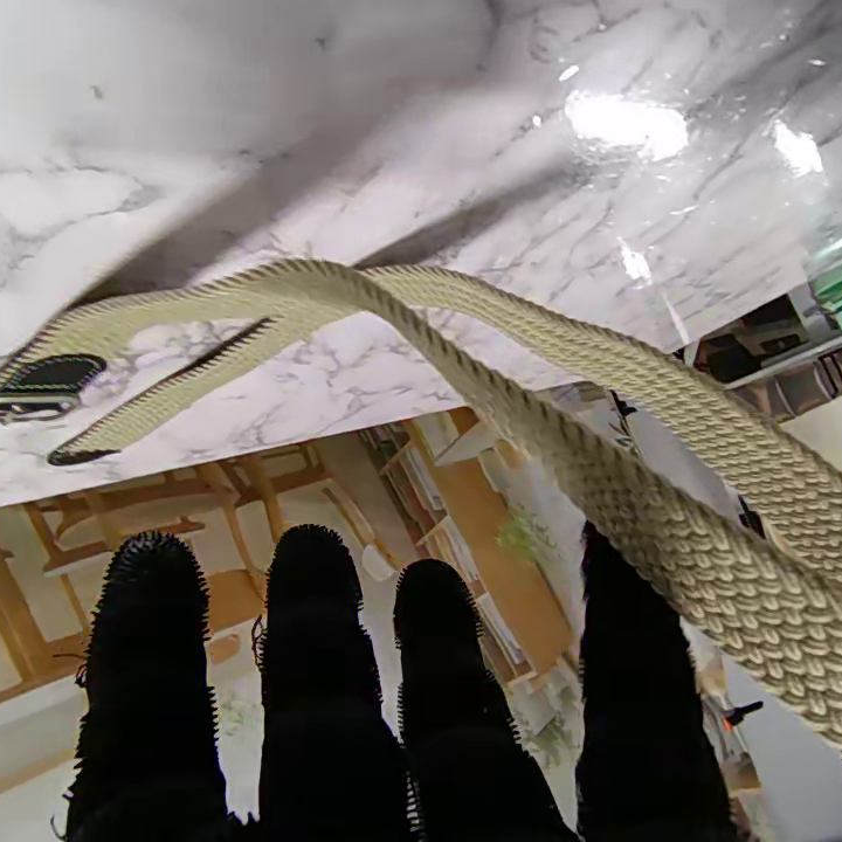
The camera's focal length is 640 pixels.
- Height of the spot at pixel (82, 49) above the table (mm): 0
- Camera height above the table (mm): 126
